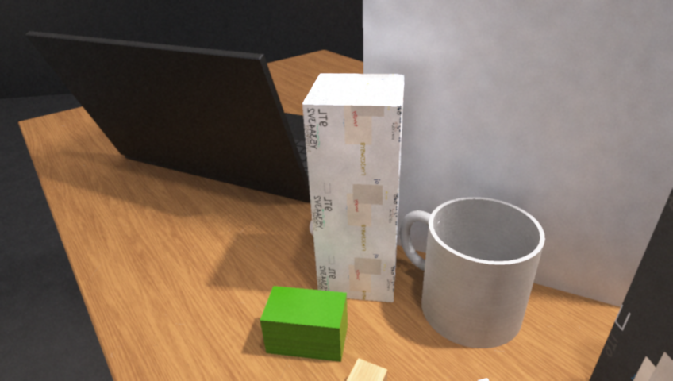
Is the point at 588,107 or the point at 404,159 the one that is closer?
the point at 588,107

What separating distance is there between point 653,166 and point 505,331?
0.555 ft

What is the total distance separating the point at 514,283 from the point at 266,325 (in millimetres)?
195

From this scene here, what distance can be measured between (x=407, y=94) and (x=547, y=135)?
0.394 feet

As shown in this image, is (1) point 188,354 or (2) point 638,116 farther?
(1) point 188,354

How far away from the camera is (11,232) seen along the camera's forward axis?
1.991 meters

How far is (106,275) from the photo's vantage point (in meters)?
0.463

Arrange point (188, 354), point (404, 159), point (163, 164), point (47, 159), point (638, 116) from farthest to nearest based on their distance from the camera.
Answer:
1. point (47, 159)
2. point (163, 164)
3. point (404, 159)
4. point (188, 354)
5. point (638, 116)

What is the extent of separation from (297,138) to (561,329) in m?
0.457

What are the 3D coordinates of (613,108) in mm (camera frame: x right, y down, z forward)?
(204, -60, 324)

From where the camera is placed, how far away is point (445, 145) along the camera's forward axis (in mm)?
400

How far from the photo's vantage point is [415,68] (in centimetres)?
37.8

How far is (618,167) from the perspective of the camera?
343 millimetres

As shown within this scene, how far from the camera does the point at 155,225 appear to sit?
0.536 meters

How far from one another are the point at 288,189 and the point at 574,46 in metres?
0.349

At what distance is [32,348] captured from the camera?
1439 millimetres

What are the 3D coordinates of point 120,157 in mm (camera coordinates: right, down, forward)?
(-340, -52, 693)

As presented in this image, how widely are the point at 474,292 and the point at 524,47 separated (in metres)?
0.189

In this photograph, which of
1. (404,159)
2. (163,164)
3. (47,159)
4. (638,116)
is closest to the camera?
(638,116)

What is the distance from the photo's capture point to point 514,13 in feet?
1.059

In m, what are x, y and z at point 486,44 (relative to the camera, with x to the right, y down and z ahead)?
(0.116, -0.114, 0.342)

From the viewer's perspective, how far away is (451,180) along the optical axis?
415mm

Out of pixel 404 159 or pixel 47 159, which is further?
pixel 47 159
